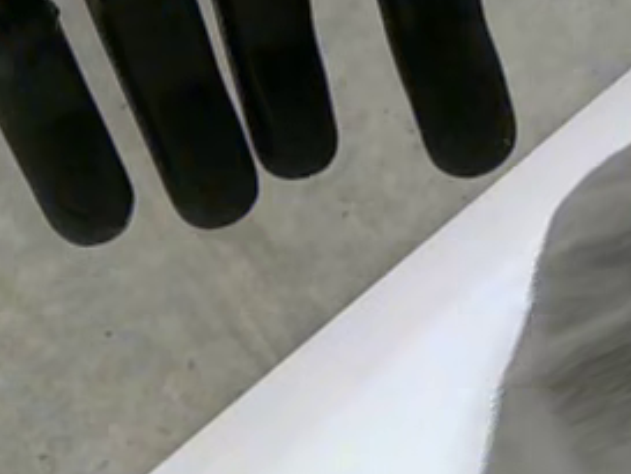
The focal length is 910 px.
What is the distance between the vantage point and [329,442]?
0.438m

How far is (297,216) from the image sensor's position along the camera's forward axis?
2.163 ft

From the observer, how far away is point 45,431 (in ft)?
1.854

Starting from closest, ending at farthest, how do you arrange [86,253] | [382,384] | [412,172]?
1. [382,384]
2. [86,253]
3. [412,172]

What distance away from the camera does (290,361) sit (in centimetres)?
62.0

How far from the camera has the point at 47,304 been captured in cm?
57.7

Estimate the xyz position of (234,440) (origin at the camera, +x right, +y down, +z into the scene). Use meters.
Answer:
(-0.047, 0.120, 0.533)

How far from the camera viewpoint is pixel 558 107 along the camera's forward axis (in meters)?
0.780

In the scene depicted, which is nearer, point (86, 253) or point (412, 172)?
point (86, 253)

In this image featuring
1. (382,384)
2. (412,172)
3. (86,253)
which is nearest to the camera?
(382,384)

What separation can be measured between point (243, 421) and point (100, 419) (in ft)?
0.310

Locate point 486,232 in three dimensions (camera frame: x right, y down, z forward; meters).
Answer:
(0.117, -0.003, 0.616)

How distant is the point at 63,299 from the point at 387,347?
0.691ft

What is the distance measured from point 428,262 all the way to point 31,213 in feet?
0.869

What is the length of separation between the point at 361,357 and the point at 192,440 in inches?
5.29

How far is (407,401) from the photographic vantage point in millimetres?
423

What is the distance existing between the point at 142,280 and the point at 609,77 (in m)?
0.464

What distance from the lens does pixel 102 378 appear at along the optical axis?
58.5cm

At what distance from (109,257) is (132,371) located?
75mm

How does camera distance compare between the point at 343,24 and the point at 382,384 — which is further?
the point at 343,24

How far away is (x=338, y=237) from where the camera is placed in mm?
672

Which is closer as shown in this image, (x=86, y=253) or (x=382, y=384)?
(x=382, y=384)

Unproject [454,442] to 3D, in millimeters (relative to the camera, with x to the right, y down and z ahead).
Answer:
(55, 82, 354)
